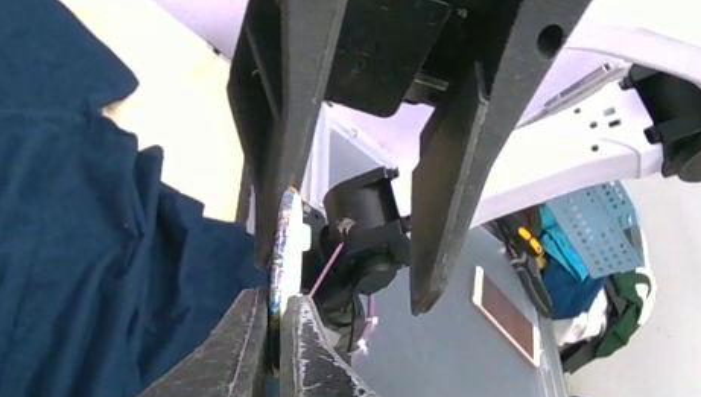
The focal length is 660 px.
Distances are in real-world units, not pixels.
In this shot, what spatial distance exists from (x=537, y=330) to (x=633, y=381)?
1867 mm

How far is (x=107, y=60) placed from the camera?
57.3 cm

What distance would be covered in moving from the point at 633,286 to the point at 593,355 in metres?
0.18

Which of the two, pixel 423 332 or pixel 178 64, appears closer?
pixel 178 64

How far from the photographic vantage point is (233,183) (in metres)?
0.63

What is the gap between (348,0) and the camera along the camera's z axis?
0.634 feet

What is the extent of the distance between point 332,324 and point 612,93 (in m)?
0.32

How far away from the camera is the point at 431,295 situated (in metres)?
0.18

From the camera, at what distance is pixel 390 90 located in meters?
0.21

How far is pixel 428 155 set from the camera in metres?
0.20

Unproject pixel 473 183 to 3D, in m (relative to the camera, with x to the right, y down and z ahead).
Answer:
(0.033, -0.004, 0.178)

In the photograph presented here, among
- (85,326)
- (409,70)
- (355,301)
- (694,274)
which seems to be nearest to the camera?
(409,70)

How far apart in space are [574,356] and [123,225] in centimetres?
132.5

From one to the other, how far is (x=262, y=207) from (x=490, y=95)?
69mm

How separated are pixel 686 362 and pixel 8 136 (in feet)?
8.61

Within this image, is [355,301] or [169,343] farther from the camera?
[355,301]

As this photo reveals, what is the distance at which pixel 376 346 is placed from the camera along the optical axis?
0.68 metres

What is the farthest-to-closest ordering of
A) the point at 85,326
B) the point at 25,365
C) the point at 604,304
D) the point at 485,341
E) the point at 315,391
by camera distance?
1. the point at 604,304
2. the point at 485,341
3. the point at 85,326
4. the point at 25,365
5. the point at 315,391

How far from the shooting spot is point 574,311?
1.49 metres

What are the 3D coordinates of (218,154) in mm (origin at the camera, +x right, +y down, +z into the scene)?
(-130, -43, 637)

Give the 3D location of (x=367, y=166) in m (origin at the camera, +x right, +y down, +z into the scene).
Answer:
(0.020, -0.041, 0.847)

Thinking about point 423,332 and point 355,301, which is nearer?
point 355,301

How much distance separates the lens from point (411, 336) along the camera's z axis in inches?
28.99
